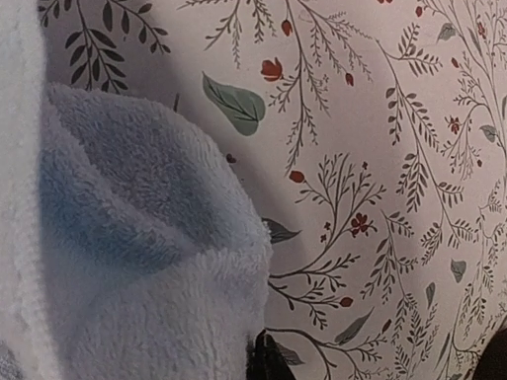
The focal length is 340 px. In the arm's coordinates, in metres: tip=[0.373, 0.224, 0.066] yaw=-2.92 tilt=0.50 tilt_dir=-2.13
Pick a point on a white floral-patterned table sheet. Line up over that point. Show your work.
White floral-patterned table sheet: pixel (351, 72)
Spot straight below the gripper: (189, 282)
Gap right in the image ≈ 0.091 m
Gap up in the image ≈ 0.099 m
Image right, in the arm's axes = (cos(yaw), sin(yaw)) = (cos(-2.92), sin(-2.92)) = (-0.976, -0.220)
Image up, in the arm's axes = (-sin(yaw), cos(yaw)) = (0.220, -0.976)
Move = gap right × image right + gap up × image up = 0.091 × (-0.976, -0.220) + 0.099 × (0.220, -0.976) = (-0.067, -0.117) m
Target = tip + move = (0.373, 0.224) + (-0.067, -0.117) = (0.306, 0.107) m
Distance to move = √((-0.067)² + (-0.117)²) = 0.135 m
Already lined up (within 0.02 m)? 0.135 ≥ 0.02, so no
